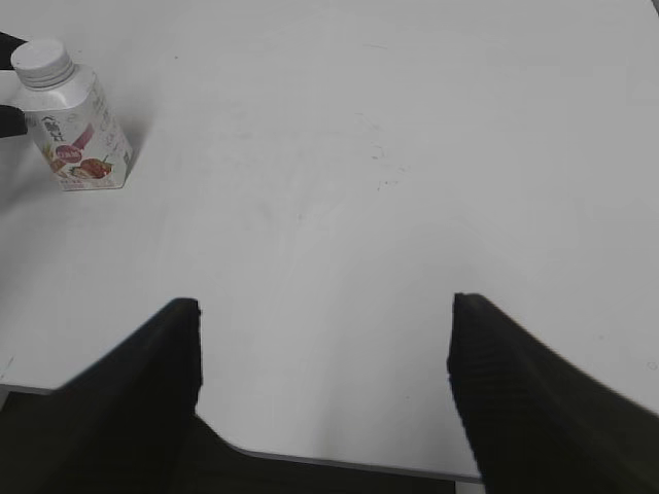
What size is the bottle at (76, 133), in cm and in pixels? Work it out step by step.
Physical size ≈ 12.4 cm
Opposite edges: (30, 41), (104, 188)
Apparent size = √((104 − 30)² + (188 − 41)²) = 165 px
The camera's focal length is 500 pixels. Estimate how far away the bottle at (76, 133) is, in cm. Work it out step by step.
Depth = focal length × physical size ÷ apparent size = 500 × 12.4 ÷ 165 = 37.6 cm
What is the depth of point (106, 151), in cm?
41.2
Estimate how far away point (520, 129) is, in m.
0.466
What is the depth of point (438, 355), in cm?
33.7
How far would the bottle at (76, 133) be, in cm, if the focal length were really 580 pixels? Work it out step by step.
Depth = focal length × physical size ÷ apparent size = 580 × 12.4 ÷ 165 = 43.6 cm
